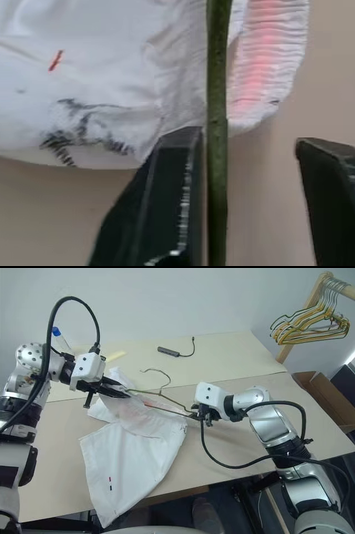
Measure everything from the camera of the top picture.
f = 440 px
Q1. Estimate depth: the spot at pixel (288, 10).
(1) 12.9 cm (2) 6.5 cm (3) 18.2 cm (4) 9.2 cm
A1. (1) 12.9 cm

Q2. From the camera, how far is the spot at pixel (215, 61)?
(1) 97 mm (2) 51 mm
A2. (1) 97 mm

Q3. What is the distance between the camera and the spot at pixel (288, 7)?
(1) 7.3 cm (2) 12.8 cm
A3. (2) 12.8 cm

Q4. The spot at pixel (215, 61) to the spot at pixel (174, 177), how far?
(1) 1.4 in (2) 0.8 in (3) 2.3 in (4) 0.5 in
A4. (1) 1.4 in

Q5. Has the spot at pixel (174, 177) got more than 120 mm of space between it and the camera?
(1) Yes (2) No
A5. (2) No

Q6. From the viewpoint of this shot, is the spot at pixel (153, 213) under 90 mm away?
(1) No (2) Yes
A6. (2) Yes

